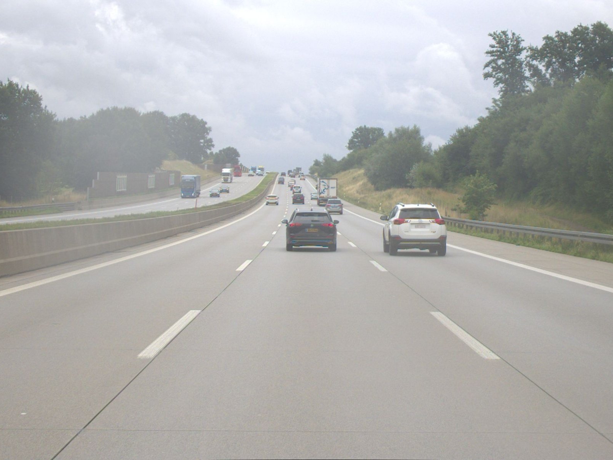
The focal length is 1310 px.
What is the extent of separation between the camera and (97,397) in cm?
1049

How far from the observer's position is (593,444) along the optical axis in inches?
341

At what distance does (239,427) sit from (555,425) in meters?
2.25

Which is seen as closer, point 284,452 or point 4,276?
point 284,452

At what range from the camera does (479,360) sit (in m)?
13.2

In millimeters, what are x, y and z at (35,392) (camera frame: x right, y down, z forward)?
(-2207, 1315, 10728)

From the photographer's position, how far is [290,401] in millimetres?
10374

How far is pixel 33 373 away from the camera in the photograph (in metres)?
12.0

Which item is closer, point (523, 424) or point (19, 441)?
point (19, 441)

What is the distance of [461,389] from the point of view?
1115cm

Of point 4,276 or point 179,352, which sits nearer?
point 179,352

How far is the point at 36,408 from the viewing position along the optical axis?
9.94 m

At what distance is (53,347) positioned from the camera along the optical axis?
14.1m

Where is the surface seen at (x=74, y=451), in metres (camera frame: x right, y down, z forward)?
(-1.48, 1.39, 8.35)

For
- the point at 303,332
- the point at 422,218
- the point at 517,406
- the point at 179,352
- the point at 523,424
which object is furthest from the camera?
the point at 422,218

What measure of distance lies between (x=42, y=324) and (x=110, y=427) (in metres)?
8.02

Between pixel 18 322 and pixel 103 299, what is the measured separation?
14.4 feet

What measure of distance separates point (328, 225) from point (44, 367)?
30.3 meters

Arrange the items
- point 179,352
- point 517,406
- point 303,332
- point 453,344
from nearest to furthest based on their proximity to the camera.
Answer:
point 517,406, point 179,352, point 453,344, point 303,332

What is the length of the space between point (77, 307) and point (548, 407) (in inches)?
422

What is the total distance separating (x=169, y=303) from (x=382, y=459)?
12.8 meters

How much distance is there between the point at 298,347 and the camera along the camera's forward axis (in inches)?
561

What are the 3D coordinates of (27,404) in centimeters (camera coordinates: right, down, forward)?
(-214, 133, 1009)
